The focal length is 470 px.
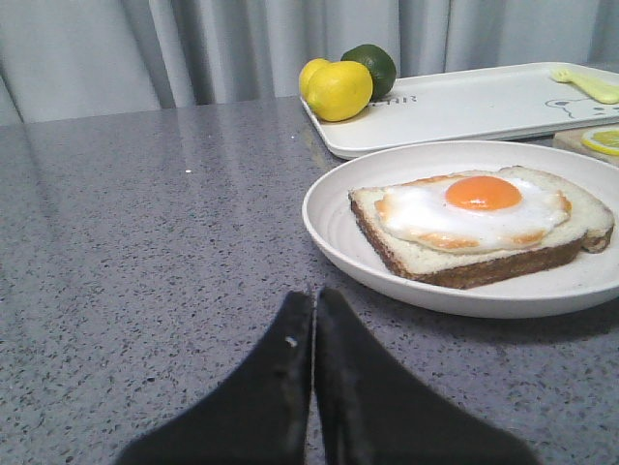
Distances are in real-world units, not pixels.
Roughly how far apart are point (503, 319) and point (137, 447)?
0.644 ft

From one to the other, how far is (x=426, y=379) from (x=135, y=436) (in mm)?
114

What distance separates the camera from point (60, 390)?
0.20m

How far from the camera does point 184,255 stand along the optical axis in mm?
299

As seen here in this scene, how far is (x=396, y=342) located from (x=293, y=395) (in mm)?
145

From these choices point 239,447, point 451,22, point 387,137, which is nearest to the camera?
point 239,447

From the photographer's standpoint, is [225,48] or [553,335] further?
[225,48]

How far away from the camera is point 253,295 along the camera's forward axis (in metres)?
0.25

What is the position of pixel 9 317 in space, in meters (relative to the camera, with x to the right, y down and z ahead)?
(-0.162, 0.057, 0.258)

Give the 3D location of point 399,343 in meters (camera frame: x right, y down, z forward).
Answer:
(0.040, 0.059, 0.211)

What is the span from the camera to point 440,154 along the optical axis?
1.178 ft

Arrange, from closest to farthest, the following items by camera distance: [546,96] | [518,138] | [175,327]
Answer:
[175,327]
[518,138]
[546,96]

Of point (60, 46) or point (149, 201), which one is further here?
point (60, 46)

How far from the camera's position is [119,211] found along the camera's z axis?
37.0 centimetres

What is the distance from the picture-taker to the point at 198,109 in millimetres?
652

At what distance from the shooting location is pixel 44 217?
375mm

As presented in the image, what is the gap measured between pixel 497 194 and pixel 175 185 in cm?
26.3

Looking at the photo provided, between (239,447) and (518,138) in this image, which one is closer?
(239,447)

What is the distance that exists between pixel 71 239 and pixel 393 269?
0.23 meters

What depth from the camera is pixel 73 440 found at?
18.1 centimetres

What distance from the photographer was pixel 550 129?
0.43 meters

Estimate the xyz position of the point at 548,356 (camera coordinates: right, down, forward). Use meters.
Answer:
(0.098, 0.060, 0.197)

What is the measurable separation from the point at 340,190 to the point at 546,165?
14.1cm
